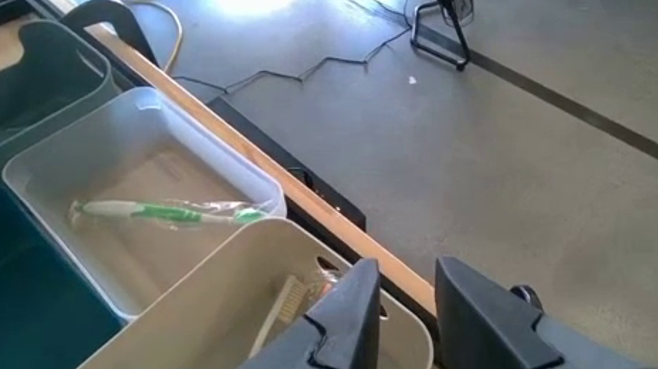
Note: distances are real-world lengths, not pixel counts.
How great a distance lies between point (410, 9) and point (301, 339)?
2.233 metres

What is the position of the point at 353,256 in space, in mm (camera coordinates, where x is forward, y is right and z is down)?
(345, 19, 54)

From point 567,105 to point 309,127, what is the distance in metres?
0.966

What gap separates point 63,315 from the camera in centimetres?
34.9

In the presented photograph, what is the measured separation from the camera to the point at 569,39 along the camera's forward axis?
74.32 inches

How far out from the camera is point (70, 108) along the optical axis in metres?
0.371

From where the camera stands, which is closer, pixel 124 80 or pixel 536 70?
pixel 124 80

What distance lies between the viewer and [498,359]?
0.066m

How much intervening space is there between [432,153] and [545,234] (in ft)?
1.481

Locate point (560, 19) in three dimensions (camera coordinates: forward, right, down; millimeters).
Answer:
(1978, 1041, -745)

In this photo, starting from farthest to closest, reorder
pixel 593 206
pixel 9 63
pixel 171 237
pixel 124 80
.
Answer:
pixel 593 206
pixel 9 63
pixel 124 80
pixel 171 237

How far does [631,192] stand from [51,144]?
1560mm

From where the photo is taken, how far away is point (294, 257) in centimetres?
29.7

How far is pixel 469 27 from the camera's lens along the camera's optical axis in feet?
6.506

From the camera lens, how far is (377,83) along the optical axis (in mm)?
1795

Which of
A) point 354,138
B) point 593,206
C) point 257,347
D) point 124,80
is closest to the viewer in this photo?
point 257,347

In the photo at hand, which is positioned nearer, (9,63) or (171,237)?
(171,237)

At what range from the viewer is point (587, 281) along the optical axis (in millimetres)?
1215

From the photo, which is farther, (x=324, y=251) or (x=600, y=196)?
(x=600, y=196)

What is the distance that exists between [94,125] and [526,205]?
1294mm

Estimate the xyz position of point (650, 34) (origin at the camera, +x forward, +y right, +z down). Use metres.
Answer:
(1.873, 1.397, -0.654)

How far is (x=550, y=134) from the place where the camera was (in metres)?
1.561

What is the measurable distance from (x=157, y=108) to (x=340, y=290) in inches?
14.25
